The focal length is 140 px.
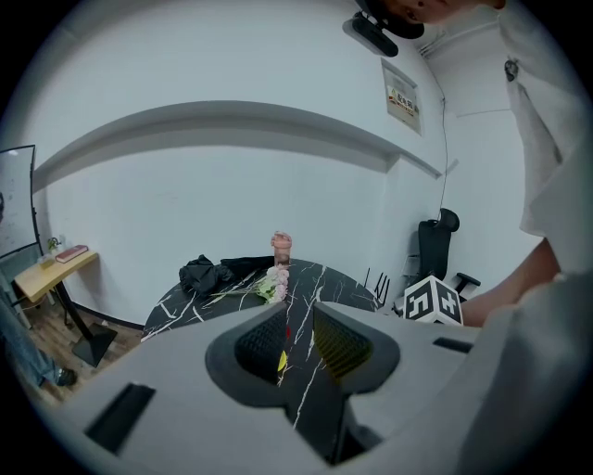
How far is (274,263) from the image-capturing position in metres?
0.67

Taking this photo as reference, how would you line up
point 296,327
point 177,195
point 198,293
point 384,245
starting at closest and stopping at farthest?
point 296,327 < point 198,293 < point 177,195 < point 384,245

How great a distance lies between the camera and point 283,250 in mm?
638

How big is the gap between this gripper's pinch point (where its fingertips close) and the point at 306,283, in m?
0.49

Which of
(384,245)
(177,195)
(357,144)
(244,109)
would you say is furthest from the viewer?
(384,245)

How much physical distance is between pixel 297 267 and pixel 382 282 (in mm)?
712

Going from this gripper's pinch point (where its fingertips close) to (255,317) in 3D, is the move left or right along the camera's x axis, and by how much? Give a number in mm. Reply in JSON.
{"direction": "left", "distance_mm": 36}

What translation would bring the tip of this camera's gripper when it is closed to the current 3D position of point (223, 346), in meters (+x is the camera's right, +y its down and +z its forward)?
(-0.043, 0.000, -0.059)

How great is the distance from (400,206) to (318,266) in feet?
2.54

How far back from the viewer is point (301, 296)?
0.49m

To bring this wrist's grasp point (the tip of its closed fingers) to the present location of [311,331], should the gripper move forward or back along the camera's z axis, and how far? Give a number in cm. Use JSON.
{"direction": "forward", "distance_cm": 23.1}

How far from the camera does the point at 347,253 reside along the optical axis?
96.8 centimetres

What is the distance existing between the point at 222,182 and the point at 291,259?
0.56 meters

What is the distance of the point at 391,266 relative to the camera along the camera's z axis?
1.03 meters

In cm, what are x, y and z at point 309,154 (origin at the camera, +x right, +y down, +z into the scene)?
(6.6, -45.4, 72.4)

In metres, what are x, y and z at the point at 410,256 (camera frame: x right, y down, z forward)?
(1.016, 0.197, 1.054)

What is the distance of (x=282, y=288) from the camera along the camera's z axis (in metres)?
0.44

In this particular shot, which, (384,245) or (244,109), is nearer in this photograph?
(244,109)

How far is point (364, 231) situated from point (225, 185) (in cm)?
94.2

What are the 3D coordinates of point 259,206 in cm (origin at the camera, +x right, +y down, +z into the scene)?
(-20.5, -15.2, 72.4)

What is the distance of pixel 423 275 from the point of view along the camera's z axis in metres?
0.85

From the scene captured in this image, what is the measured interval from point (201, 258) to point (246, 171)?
0.47 m

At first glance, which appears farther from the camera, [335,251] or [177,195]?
[335,251]

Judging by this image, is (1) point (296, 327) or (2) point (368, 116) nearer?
(1) point (296, 327)

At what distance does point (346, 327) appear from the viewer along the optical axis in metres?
0.07

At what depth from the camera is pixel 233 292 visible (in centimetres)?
46.7

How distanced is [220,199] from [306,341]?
28.15 inches
